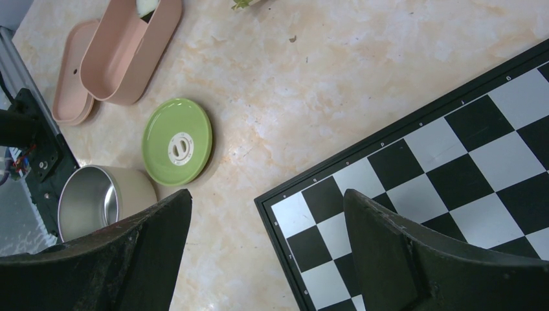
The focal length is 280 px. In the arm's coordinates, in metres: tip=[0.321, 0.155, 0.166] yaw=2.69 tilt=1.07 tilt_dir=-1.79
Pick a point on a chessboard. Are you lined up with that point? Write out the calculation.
Chessboard: pixel (450, 166)
Where the gripper would land if lowered straight down: (322, 198)
Error right in the picture ≈ 0.108 m
Error up in the picture ≈ 0.026 m
Picture right, in the arm's axes = (cos(yaw), sin(yaw)) = (cos(2.69), sin(2.69)) = (-0.900, 0.436)
Picture up, in the arm's axes = (-sin(yaw), cos(yaw)) = (-0.436, -0.900)
Move = error right × picture right + error up × picture up = 0.108 × (-0.900, 0.436) + 0.026 × (-0.436, -0.900) = (-0.109, 0.024) m
Target = tip + move = (0.321, 0.155) + (-0.109, 0.024) = (0.212, 0.179) m
Length of the move = √((-0.109)² + 0.024²) = 0.112 m
Lined up (within 0.02 m)? 0.112 ≥ 0.02, so no
